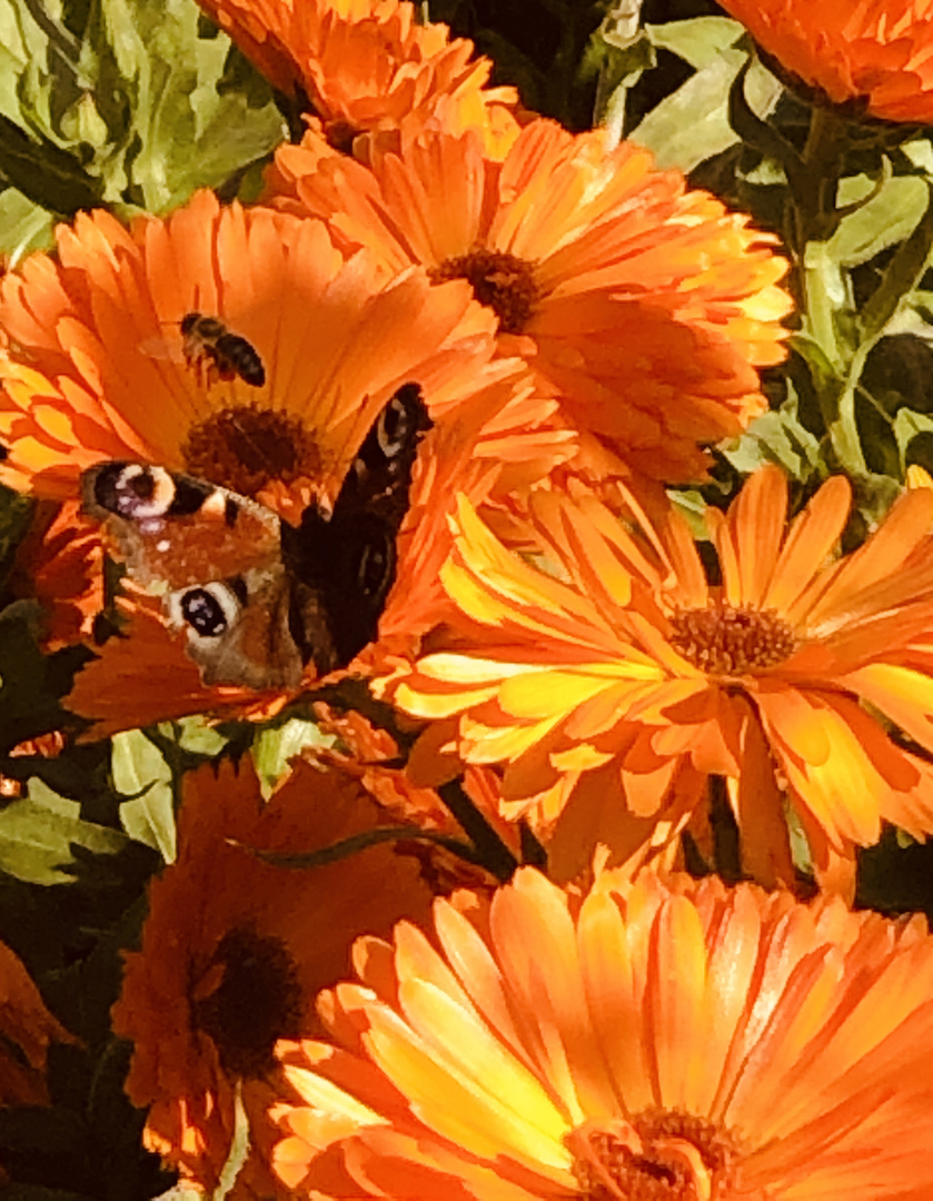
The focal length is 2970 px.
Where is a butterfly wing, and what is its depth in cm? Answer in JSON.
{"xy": [355, 539], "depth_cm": 34.3}
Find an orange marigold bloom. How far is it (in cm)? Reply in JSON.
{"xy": [576, 274], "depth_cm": 41.6}
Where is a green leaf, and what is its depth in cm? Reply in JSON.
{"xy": [703, 113], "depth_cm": 54.8}
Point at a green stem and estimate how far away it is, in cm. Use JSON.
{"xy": [479, 831], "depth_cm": 35.7}
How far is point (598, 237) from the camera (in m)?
0.415
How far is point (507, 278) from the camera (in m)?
0.423
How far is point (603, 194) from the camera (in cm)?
41.7
